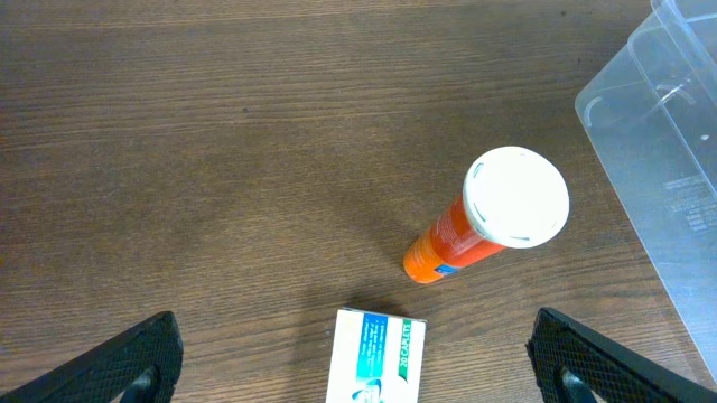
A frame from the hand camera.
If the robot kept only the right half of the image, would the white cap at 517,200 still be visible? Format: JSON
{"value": "yes"}
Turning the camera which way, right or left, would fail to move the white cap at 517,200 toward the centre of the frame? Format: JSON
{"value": "left"}
